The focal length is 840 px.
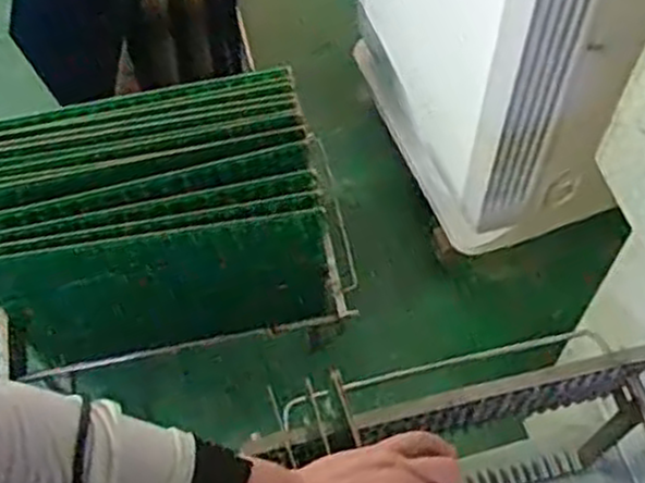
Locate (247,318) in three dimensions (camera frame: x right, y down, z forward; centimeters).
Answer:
(-13.6, 14.0, 153.3)

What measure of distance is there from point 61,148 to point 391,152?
2.646 ft

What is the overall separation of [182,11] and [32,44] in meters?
0.40

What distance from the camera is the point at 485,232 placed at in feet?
5.34

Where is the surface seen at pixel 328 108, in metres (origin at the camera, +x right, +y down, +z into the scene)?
(0.015, -0.333, 2.108)

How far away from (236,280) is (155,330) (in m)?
0.17

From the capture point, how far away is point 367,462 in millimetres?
586

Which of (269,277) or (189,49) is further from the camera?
(189,49)

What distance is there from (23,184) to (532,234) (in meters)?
1.00

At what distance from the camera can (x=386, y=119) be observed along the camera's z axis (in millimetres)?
1915

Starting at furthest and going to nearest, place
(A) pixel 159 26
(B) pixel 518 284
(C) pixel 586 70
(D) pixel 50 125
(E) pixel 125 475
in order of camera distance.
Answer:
(A) pixel 159 26, (B) pixel 518 284, (D) pixel 50 125, (C) pixel 586 70, (E) pixel 125 475

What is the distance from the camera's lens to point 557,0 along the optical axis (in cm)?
111.8

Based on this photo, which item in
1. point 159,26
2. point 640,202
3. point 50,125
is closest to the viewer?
point 640,202

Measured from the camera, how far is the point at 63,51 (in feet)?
7.03

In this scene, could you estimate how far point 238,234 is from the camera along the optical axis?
150.5 cm

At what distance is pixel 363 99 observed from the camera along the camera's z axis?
201.9 cm

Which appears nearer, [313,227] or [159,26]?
[313,227]

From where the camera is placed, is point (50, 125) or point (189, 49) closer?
point (50, 125)

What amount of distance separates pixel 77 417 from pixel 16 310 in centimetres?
103.3

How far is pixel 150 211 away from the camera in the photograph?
1382 mm

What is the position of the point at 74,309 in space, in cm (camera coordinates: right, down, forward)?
(-43.7, 12.0, 147.9)

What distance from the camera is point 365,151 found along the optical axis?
6.544 ft

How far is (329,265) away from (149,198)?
0.34 metres
